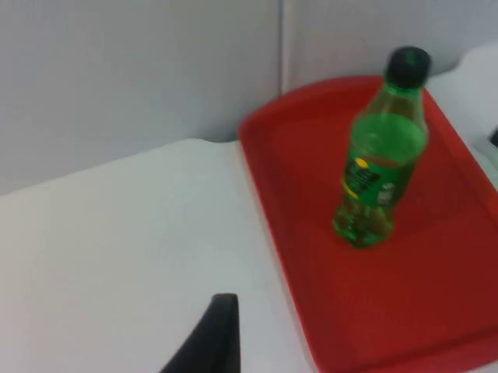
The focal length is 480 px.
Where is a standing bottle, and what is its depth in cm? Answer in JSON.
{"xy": [377, 179], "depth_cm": 40.1}
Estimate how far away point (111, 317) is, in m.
0.489
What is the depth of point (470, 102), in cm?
63.7
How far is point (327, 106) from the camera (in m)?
0.627
